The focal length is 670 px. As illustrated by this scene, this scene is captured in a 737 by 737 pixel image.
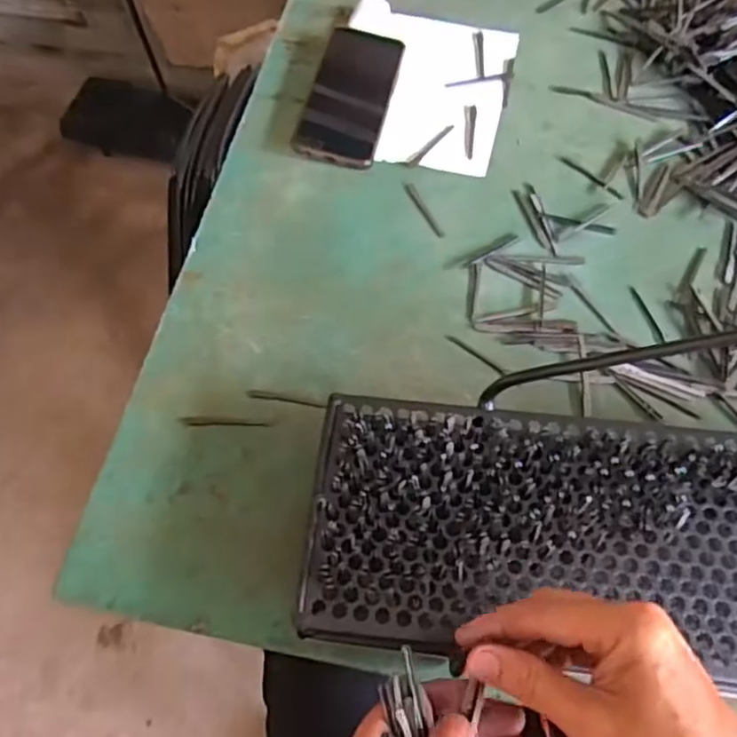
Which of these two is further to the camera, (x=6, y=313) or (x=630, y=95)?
(x=6, y=313)

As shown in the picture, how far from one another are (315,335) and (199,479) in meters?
0.142

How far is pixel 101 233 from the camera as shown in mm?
1355

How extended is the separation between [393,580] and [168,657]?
74.6 centimetres

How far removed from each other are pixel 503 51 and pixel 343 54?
6.52 inches

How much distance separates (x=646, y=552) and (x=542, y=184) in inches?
13.83

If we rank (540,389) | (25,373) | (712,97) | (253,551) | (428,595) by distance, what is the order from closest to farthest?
(428,595)
(253,551)
(540,389)
(712,97)
(25,373)

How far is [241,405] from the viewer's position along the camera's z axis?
1.657 ft

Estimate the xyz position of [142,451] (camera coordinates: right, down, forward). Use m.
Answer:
(-0.165, 0.060, 0.488)

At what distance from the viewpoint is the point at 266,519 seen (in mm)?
465

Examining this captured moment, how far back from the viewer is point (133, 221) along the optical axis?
1.362 metres

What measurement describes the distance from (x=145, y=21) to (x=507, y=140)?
1061 mm

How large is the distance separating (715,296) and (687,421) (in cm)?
11.8

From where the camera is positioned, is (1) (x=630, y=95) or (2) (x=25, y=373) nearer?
(1) (x=630, y=95)

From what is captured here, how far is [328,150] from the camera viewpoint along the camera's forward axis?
2.015ft

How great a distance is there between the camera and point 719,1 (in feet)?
2.199

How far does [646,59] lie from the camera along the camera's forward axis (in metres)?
0.664

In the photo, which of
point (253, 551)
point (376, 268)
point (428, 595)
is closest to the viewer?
point (428, 595)

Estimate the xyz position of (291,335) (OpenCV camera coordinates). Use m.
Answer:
(-0.061, -0.027, 0.534)

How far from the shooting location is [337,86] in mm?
655

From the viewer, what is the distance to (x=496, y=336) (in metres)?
0.528

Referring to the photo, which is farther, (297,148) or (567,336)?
(297,148)

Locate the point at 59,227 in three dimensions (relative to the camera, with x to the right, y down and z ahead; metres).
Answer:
(-0.632, -0.288, 1.369)
